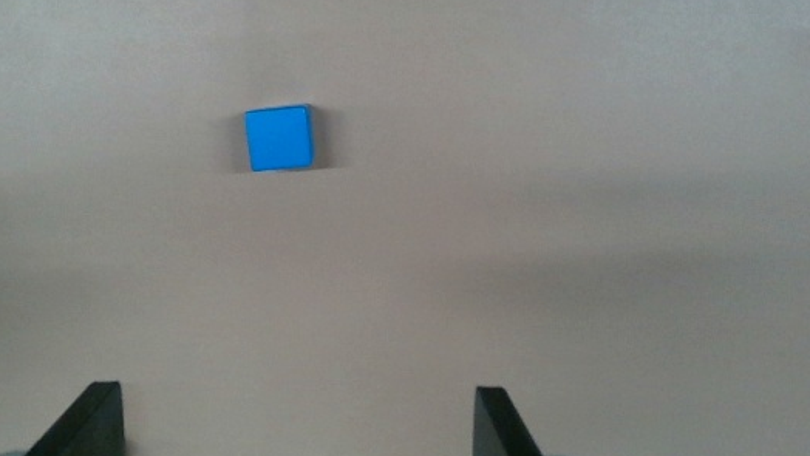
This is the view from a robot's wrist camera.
is the small bright blue matte cube over 0.02 m wide
Write 1 for yes and 0 for no.
1
Along the viewing direction, how far away is the small bright blue matte cube?
approx. 0.481 m
